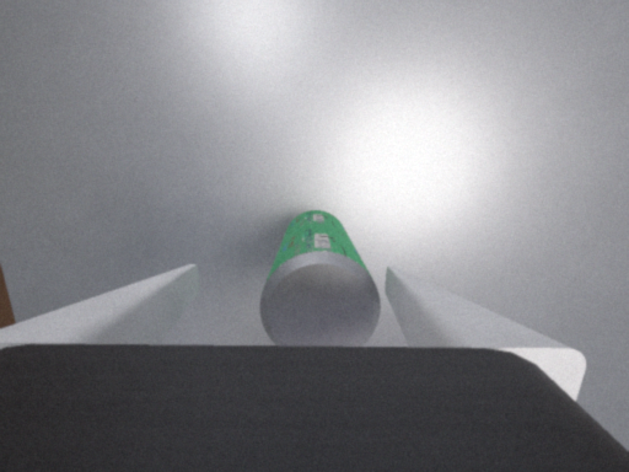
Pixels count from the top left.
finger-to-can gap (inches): 0.7
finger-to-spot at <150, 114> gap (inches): 7.6
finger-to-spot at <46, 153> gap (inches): 9.7
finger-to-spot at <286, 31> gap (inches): 7.6
